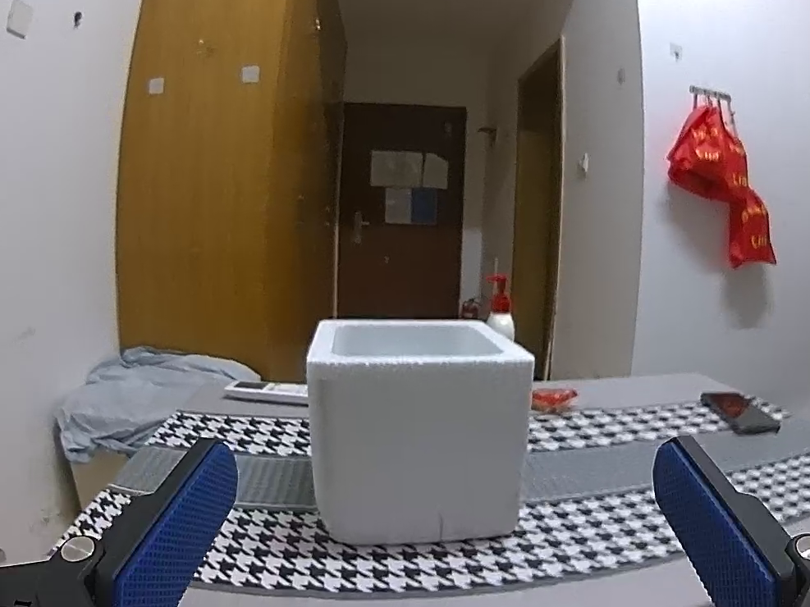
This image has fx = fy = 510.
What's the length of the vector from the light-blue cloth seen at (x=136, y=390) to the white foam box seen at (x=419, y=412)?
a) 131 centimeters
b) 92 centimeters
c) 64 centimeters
a) 131 centimeters
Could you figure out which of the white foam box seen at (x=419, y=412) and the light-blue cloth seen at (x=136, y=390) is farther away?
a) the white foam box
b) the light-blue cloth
b) the light-blue cloth
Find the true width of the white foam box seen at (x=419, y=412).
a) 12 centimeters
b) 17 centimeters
b) 17 centimeters
